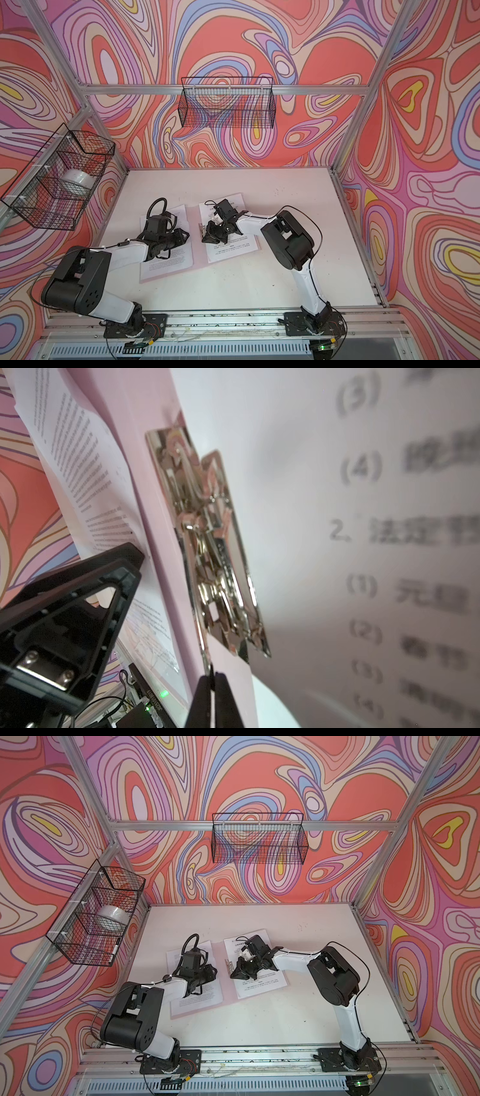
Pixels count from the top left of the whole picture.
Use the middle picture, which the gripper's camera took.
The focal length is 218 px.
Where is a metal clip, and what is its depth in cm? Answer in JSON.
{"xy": [214, 553], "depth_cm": 8.3}
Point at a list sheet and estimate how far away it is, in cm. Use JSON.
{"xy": [416, 569], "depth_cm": 4.0}
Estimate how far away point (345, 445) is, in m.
0.04
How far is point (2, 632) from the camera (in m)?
0.11
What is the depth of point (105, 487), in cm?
16.0
